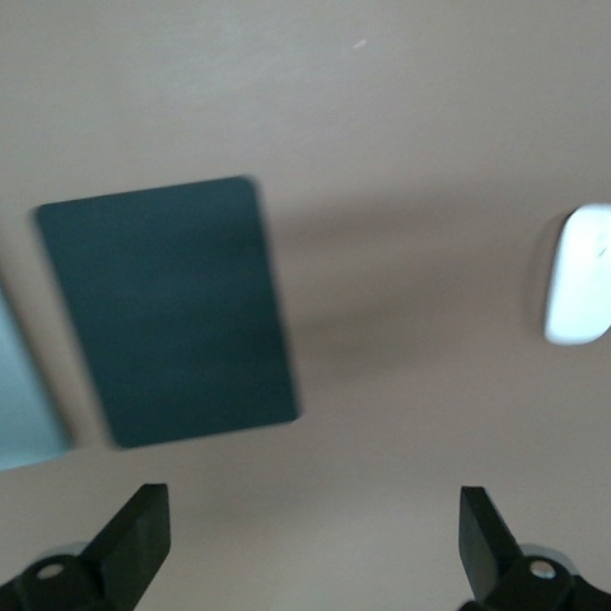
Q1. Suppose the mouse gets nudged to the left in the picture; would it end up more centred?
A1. Yes

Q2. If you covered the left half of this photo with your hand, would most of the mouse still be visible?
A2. Yes

